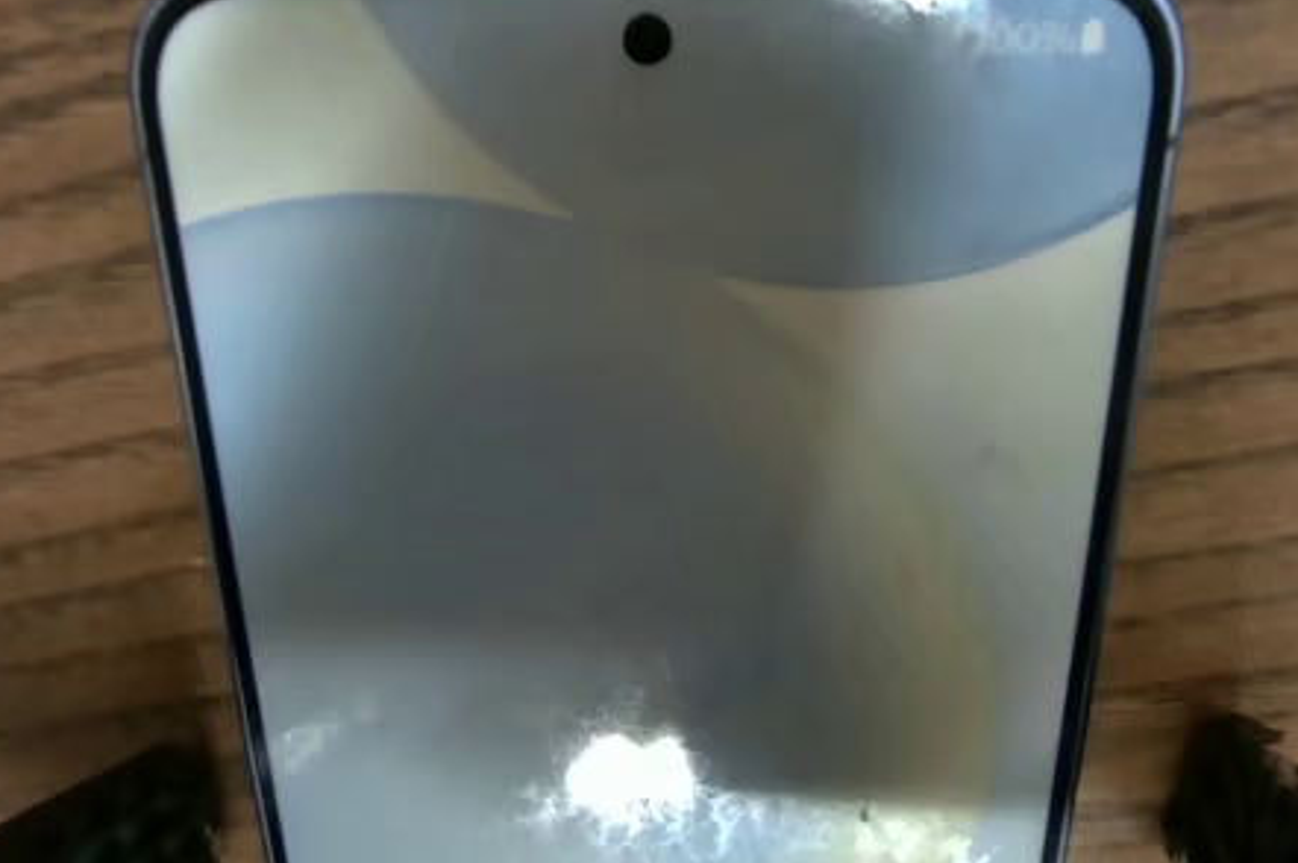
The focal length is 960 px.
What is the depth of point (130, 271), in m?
0.081
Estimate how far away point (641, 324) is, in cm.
7.6
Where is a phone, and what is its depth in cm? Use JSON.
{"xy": [656, 239], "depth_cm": 7.4}
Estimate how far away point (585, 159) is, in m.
0.072
